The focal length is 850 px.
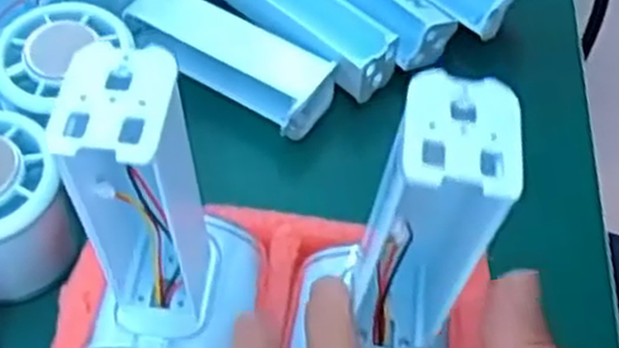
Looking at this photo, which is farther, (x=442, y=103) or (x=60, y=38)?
(x=60, y=38)

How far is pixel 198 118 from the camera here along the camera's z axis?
396 millimetres

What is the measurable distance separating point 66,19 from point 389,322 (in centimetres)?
18.1

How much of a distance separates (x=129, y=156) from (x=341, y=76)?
0.215 m

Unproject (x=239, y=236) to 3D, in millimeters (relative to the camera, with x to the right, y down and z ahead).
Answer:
(-24, 21, 288)

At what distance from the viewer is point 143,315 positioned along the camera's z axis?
26.1 centimetres

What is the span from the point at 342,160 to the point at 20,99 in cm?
15.1

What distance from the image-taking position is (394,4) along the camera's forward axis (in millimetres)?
395

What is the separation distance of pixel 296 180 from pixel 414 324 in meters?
0.148

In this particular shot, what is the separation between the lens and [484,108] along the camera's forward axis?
19.6 centimetres

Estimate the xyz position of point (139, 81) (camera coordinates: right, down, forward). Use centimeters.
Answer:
(-3.9, -2.1, 19.2)

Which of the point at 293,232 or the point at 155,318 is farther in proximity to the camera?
the point at 293,232

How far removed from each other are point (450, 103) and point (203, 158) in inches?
8.33

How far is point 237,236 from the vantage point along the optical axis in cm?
28.7

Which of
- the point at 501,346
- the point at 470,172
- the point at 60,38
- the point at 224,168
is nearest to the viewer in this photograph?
the point at 470,172

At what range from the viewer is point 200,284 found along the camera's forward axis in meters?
0.270

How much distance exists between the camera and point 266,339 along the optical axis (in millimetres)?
255

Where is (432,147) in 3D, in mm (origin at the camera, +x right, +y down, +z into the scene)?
(27, -6, 188)

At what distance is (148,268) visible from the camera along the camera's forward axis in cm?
26.7

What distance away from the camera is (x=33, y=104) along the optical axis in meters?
0.320

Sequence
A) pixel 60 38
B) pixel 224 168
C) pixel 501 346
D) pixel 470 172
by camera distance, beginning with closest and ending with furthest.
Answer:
pixel 470 172
pixel 501 346
pixel 60 38
pixel 224 168

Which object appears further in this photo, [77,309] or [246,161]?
[246,161]
